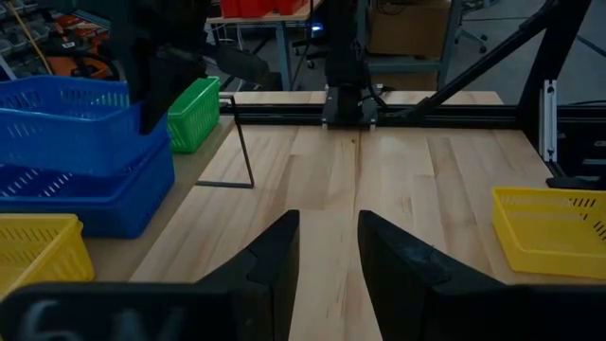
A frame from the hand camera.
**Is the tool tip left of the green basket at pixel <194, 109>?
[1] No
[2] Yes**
1

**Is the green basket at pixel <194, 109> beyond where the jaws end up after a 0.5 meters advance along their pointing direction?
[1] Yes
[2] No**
2

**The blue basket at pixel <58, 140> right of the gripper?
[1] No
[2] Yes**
1

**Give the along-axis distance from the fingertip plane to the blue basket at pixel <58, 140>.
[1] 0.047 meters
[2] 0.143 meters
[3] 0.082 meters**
2

